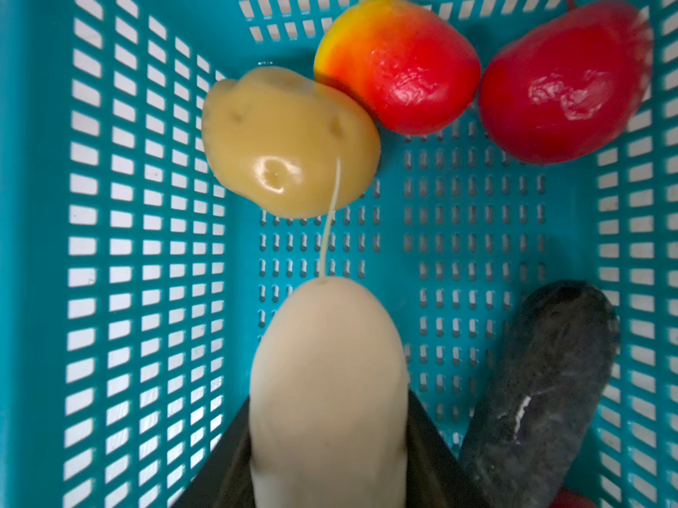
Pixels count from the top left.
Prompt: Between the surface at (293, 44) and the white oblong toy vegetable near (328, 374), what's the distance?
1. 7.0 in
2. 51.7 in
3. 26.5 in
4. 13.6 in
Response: 1

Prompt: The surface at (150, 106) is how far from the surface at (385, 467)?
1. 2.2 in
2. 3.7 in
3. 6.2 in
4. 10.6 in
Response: 3

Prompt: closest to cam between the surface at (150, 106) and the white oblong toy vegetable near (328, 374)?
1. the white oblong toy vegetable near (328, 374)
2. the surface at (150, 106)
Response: 1

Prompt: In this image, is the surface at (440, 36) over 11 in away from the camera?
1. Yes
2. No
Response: 2

